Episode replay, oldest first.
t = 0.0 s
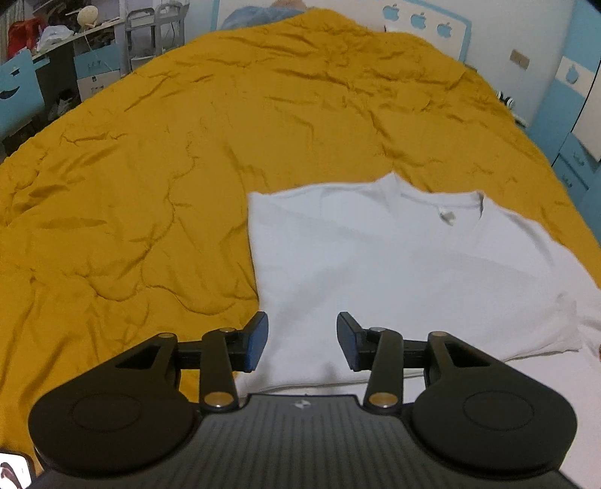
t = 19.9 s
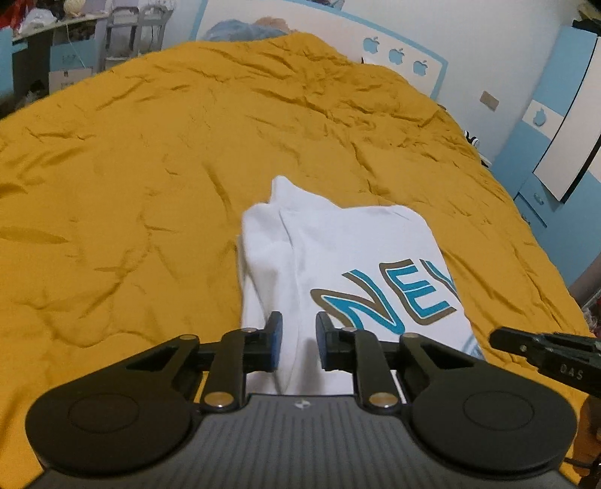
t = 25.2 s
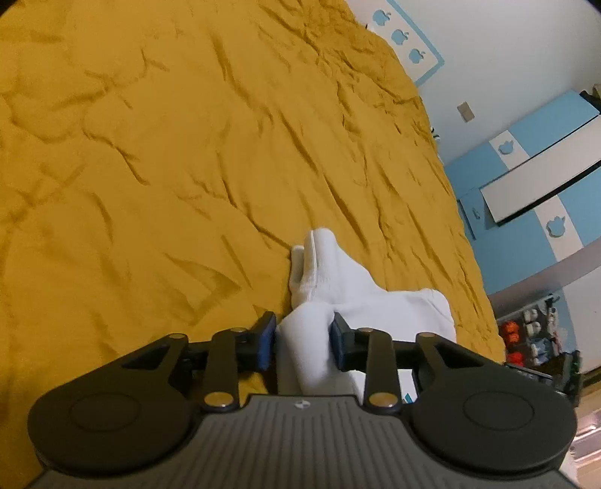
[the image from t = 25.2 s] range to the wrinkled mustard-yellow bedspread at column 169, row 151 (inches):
6.4
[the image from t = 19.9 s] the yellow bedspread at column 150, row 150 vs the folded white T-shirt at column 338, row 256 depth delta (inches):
3.8
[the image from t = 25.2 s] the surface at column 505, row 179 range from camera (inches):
62.7
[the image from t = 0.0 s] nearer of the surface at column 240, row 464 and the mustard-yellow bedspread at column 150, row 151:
surface at column 240, row 464
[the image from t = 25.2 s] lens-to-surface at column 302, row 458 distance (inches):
1.7
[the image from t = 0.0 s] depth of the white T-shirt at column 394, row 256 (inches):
11.8
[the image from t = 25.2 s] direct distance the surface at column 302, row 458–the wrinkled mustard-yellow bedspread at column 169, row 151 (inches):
7.2
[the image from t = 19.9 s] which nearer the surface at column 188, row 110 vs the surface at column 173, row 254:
surface at column 173, row 254
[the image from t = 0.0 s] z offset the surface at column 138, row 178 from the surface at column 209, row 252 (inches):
2.5
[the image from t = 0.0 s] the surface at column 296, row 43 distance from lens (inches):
36.5
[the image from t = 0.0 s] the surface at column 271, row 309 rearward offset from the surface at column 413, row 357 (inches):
5.6
